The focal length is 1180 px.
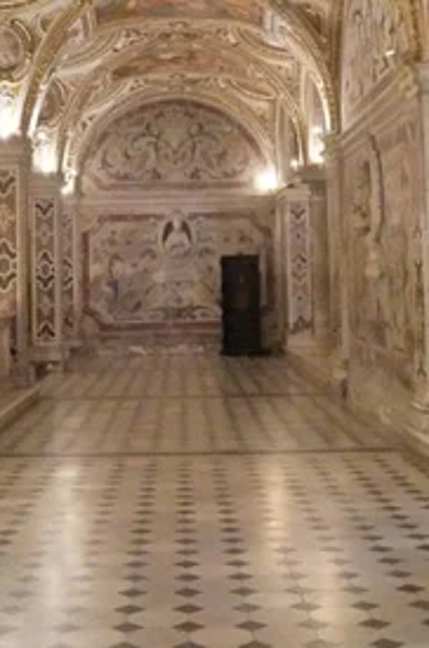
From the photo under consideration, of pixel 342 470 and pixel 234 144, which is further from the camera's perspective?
pixel 234 144

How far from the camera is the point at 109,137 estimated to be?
3285cm

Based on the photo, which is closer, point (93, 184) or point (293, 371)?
point (293, 371)

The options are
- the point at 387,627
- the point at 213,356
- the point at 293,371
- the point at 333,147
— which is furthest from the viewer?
the point at 213,356

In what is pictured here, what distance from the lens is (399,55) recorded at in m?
14.3

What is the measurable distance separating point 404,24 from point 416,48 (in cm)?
35

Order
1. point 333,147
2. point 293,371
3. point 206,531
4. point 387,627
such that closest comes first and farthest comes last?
point 387,627 → point 206,531 → point 333,147 → point 293,371

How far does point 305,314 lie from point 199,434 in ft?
45.4

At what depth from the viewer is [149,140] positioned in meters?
33.0

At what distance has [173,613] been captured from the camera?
730 centimetres

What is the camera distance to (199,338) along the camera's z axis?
33246mm

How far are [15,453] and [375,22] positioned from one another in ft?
25.8

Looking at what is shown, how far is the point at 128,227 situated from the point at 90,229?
1.06m

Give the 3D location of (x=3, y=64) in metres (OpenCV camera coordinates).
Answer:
(-3.78, -4.63, 20.66)

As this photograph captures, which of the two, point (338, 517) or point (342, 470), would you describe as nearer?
point (338, 517)

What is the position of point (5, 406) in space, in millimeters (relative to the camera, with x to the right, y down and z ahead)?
(-2965, 1160, 16906)

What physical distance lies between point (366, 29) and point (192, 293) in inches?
650

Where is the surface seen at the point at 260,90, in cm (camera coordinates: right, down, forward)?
(118, -593, 2966)

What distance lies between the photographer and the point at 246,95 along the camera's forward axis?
3061 centimetres

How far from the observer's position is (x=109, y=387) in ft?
72.6

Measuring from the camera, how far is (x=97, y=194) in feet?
108

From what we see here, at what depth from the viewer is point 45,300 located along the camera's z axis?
25979 mm

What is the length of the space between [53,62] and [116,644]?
15871 millimetres
